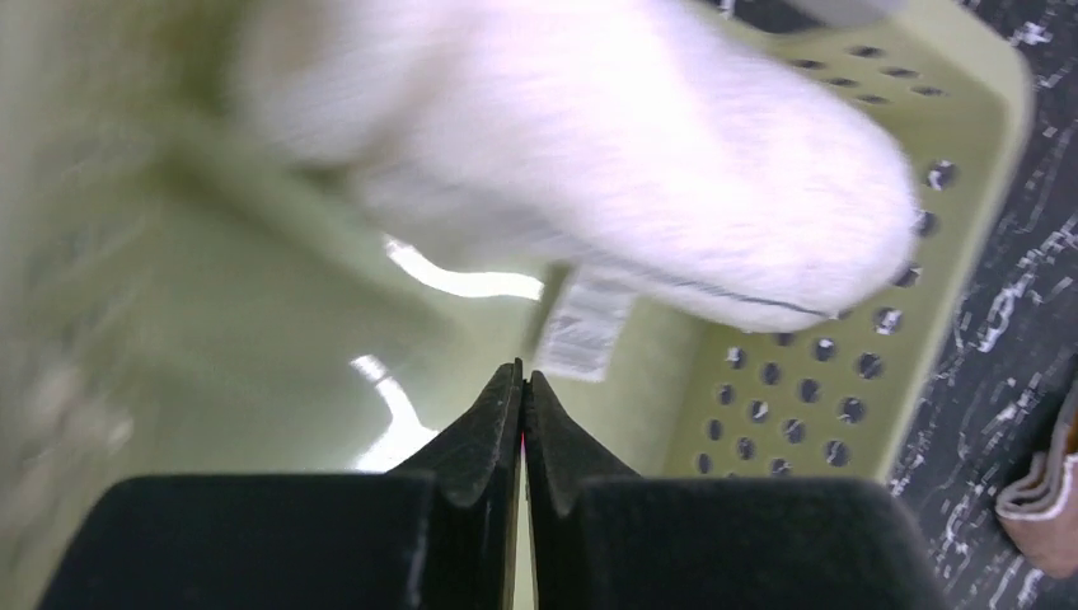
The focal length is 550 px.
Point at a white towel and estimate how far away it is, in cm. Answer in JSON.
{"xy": [559, 130], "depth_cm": 13.3}
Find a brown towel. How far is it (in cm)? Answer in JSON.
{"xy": [1039, 498], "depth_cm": 39.2}
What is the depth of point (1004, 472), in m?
0.40
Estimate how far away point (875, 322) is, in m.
0.18
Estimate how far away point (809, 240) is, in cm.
16.5
